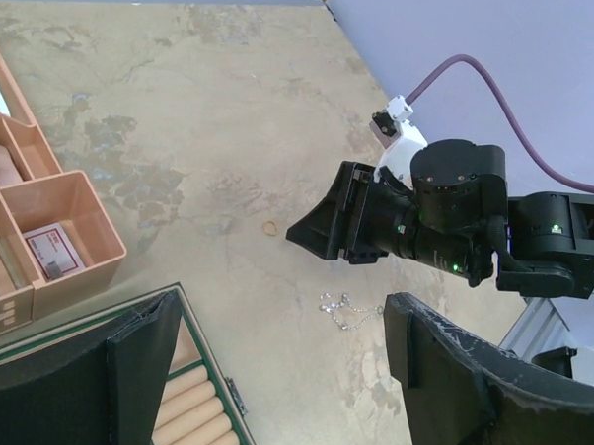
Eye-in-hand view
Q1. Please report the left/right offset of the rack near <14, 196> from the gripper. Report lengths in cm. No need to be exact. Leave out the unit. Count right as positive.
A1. -22

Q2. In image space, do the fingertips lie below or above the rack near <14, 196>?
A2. below

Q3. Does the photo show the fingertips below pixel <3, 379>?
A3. no

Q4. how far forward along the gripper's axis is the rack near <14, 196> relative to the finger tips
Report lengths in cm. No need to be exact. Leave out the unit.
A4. 16

